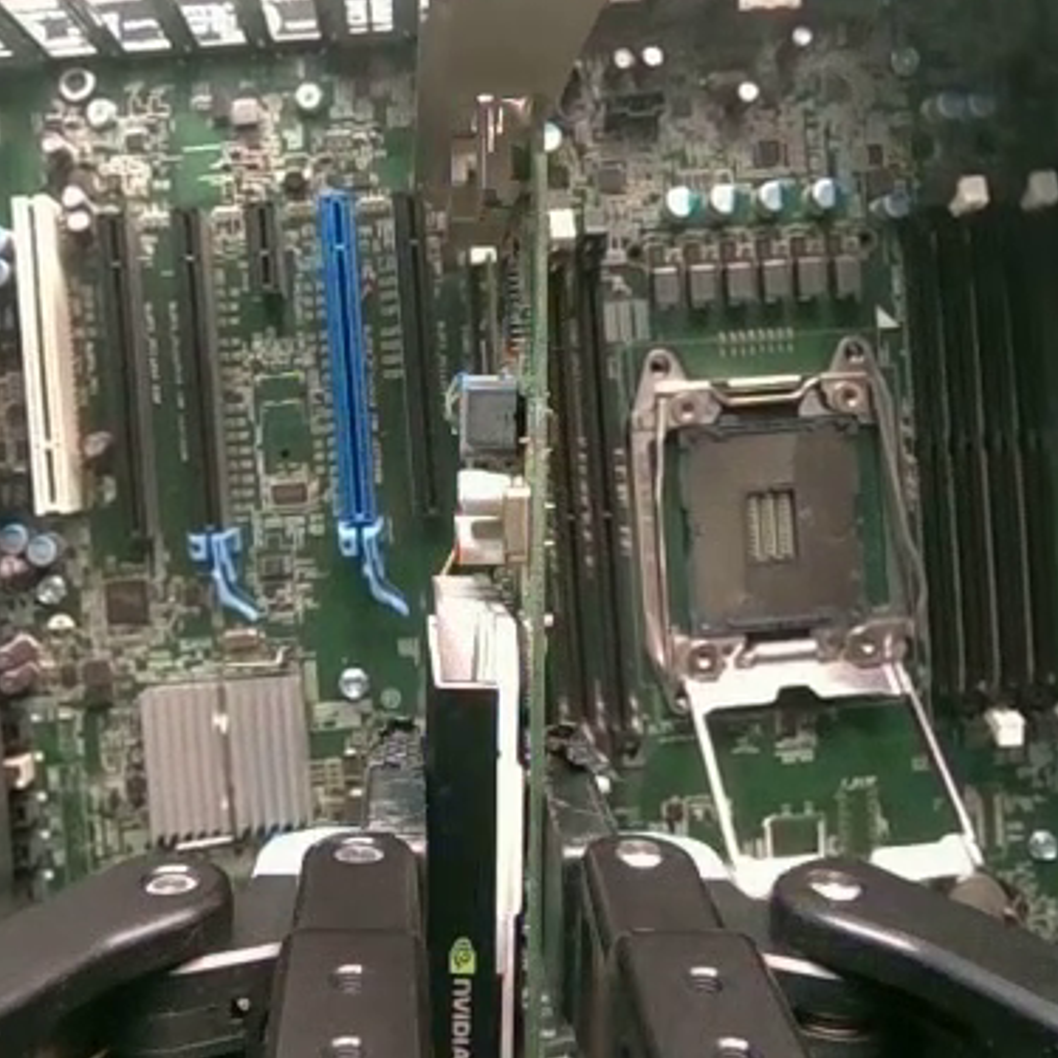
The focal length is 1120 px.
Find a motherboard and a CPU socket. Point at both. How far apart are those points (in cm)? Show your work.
Motherboard: pixel (232, 325), depth ≈ 31.2 cm
CPU socket: pixel (768, 523), depth ≈ 31.5 cm
Offset across the image ≈ 16.1 cm
Depth offset = 31.5 − 31.2 = 0.3 cm
Distance = √(offset across the image² + depth offset²) = √(16.1² + 0.3²) = 16.1 cm
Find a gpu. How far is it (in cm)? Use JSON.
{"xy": [481, 703], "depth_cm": 12.9}
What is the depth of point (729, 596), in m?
0.313
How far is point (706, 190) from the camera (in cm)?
31.5
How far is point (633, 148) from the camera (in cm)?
31.4
